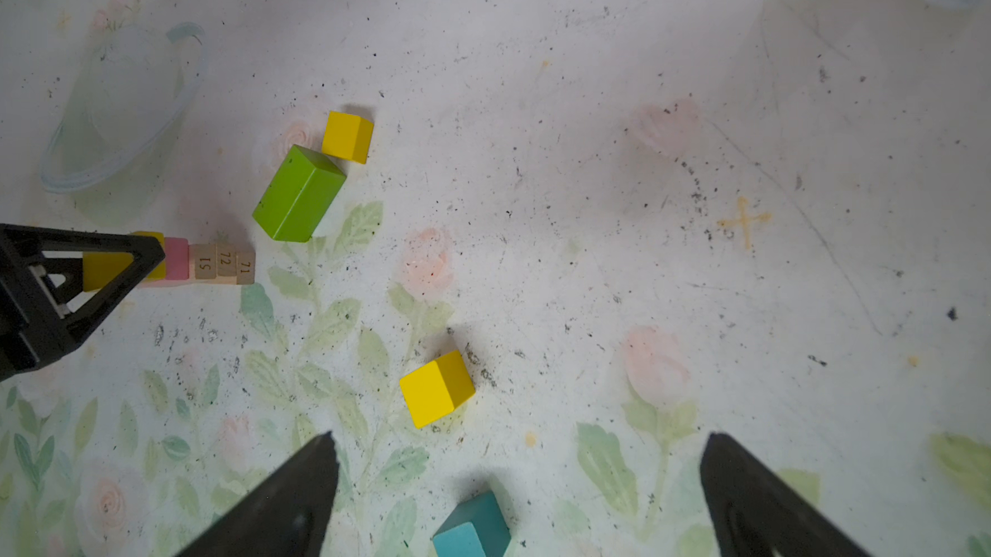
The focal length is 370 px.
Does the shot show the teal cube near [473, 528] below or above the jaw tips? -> below
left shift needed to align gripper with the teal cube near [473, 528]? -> yes
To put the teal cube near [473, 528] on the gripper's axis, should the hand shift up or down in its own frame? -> down
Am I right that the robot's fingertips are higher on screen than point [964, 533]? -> yes
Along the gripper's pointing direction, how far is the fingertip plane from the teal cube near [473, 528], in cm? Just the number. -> 6.0
